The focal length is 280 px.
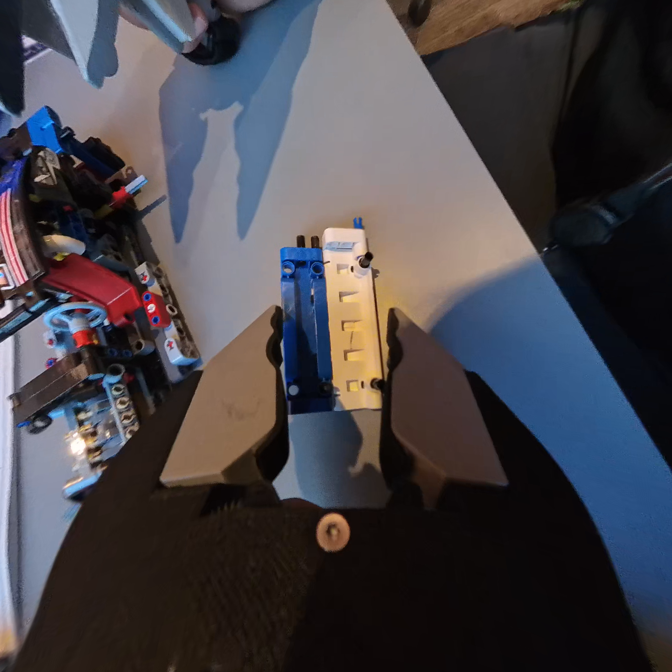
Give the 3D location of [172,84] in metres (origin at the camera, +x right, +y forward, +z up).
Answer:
(-0.124, 0.214, 0.191)

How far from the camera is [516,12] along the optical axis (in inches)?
33.95

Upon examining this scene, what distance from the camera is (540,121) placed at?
0.235 meters

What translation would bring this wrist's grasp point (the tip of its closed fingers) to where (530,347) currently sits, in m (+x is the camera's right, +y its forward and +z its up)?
(0.095, -0.015, -0.020)

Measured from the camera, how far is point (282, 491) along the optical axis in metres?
0.155

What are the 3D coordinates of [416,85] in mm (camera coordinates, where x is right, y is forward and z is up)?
(48, 169, 150)

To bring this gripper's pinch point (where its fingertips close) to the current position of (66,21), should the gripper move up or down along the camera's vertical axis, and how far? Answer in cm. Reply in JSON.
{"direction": "up", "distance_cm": 9.2}

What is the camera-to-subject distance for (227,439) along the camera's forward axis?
7.0 centimetres

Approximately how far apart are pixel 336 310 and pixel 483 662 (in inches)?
4.91

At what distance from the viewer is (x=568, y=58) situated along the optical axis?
0.787 feet

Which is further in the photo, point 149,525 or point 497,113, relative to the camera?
point 497,113

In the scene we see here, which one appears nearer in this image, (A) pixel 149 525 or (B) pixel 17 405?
(A) pixel 149 525

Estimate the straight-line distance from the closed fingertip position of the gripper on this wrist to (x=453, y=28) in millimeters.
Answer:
1281

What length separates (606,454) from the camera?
12.4cm

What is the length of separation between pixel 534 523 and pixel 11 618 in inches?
12.18

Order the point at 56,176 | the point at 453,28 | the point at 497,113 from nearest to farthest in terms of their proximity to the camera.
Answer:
1. the point at 56,176
2. the point at 497,113
3. the point at 453,28

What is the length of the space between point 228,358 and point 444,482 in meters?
0.074

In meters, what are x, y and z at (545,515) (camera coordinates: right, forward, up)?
(0.042, 0.056, -0.036)

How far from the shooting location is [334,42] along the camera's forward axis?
18.6 centimetres

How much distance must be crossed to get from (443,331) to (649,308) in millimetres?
156

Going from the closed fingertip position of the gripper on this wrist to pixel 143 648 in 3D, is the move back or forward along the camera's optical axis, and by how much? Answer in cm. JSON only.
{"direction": "back", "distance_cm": 11.4}

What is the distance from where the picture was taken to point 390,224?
162 mm

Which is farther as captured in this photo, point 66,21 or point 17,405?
point 17,405

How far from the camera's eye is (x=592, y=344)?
0.430ft

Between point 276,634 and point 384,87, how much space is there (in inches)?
9.43

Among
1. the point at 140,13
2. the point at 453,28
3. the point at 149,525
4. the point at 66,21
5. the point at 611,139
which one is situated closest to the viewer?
the point at 149,525
